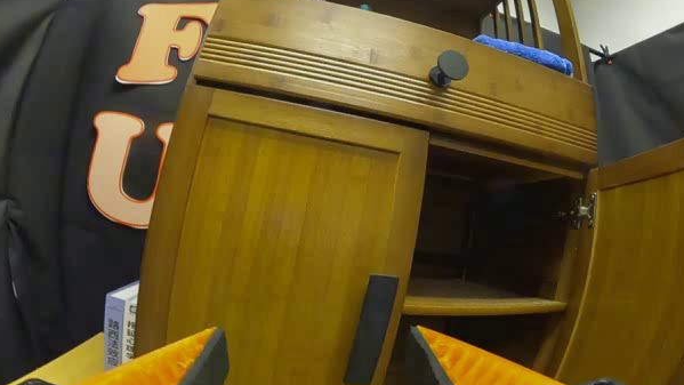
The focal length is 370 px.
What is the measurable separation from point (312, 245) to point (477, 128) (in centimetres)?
25.0

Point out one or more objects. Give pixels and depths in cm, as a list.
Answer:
- blue cloth (523, 53): 48.5 cm
- dark vertical handle (371, 330): 34.9 cm
- round knob (449, 67): 38.0 cm
- small box (119, 321): 50.2 cm
- wooden shoe cabinet (392, 67): 40.7 cm

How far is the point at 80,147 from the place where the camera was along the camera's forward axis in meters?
0.809

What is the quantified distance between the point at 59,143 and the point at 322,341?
93.0cm

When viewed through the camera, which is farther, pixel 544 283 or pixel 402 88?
pixel 544 283

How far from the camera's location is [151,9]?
0.851 meters

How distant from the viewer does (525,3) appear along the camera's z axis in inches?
29.56

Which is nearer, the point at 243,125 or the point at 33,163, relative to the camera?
the point at 243,125

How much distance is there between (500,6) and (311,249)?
2.997 feet

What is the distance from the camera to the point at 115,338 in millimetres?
495

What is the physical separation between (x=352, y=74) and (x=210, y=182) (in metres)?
0.207

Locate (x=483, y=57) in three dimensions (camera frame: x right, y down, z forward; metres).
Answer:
(0.196, -0.201, 0.437)

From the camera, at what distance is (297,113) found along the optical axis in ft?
1.239

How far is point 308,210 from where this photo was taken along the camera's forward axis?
379 millimetres

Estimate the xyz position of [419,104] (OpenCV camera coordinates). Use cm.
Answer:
(9.2, -11.5, 40.8)

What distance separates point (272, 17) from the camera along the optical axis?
384 mm

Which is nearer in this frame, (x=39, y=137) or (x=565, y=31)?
(x=565, y=31)

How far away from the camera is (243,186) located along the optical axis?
364 millimetres
